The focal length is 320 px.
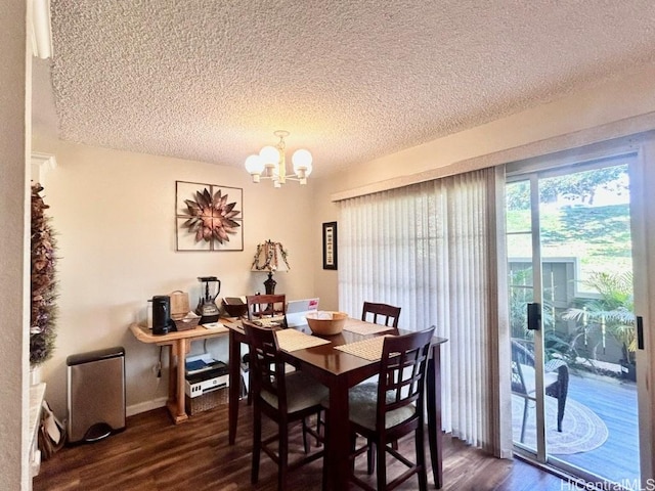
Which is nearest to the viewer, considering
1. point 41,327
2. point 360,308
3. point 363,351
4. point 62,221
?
point 363,351

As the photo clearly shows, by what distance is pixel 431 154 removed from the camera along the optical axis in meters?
2.76

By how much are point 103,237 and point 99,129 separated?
37.5 inches

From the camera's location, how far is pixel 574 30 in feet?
4.61

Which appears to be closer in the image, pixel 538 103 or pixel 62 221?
pixel 538 103

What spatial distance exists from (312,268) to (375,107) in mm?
2415

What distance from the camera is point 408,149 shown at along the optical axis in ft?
9.68

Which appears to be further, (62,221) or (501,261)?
(62,221)

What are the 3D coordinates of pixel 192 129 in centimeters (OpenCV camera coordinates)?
(-104, -90, 245)

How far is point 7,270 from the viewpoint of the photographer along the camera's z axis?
765mm

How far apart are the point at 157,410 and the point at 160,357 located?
0.48 meters

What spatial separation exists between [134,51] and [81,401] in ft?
8.41

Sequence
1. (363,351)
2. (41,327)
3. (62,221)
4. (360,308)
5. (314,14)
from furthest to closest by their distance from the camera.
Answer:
(360,308)
(62,221)
(41,327)
(363,351)
(314,14)

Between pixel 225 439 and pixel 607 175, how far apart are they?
3235mm

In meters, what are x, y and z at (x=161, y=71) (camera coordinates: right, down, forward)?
(-0.87, -0.91, 1.65)

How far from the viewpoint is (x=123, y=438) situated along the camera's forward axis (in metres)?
2.53

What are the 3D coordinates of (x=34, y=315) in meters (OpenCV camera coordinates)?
(-1.85, 0.44, 1.99)

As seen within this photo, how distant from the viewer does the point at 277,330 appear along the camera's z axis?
2.34 meters

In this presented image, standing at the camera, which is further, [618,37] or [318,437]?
[318,437]

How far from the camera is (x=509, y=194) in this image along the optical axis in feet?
7.76

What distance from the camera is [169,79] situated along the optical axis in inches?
68.3

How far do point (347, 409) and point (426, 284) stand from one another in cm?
150

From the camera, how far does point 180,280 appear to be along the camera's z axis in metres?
3.21
